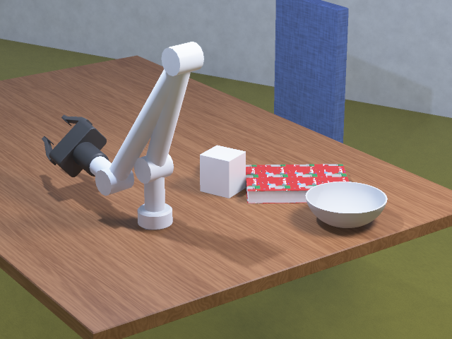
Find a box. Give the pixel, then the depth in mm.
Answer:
(222, 171), 2351 mm

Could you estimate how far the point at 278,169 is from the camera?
2444 millimetres

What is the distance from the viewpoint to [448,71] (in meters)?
4.67

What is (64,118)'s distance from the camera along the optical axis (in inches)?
95.39

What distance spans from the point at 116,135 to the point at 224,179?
47.3 cm

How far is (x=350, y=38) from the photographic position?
15.920ft

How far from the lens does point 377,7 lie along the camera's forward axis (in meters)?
4.74

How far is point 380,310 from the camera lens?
316.5 cm

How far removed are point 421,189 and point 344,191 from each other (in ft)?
0.67

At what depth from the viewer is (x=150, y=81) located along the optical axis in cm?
314.6

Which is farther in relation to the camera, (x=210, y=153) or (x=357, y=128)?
(x=357, y=128)

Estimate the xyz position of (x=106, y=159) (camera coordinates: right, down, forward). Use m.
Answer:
(-0.243, -0.021, 2.286)

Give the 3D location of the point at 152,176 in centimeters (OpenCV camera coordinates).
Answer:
(-14.2, 1.4, 217.0)

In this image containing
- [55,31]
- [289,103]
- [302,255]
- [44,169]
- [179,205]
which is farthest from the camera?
[55,31]

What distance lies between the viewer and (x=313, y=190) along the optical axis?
2.28 metres

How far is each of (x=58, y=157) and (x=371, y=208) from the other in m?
0.65

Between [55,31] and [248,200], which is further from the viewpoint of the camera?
[55,31]

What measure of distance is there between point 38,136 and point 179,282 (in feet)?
2.80
